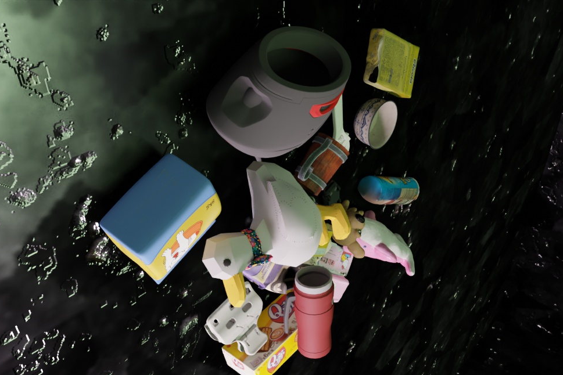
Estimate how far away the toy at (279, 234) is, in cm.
93.9
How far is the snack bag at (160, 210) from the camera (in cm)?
85.9
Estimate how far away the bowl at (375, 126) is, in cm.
123.0
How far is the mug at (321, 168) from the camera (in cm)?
109.9
